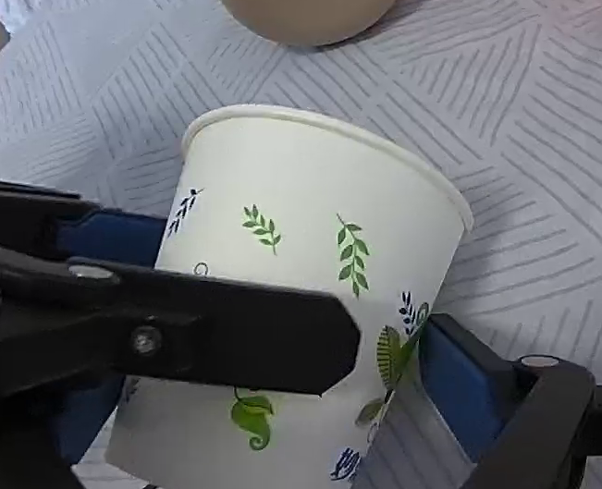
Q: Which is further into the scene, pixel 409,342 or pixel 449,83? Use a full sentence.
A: Of the pair pixel 409,342 and pixel 449,83, the one farther out is pixel 449,83.
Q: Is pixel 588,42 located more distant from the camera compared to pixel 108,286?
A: Yes.
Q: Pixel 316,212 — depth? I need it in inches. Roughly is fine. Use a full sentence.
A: The z-distance from the camera to pixel 316,212 is 5 inches.
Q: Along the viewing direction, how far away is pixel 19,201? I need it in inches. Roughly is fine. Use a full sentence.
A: The distance from the camera to pixel 19,201 is 7 inches.
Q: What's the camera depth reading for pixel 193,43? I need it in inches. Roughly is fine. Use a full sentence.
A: Pixel 193,43 is at a depth of 12 inches.
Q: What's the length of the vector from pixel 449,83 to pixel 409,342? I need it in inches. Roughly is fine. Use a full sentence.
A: The 3D distance between pixel 449,83 and pixel 409,342 comes to 5 inches.
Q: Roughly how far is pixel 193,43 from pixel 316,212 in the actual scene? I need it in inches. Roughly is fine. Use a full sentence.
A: A string stretched from pixel 193,43 to pixel 316,212 would measure 8 inches.
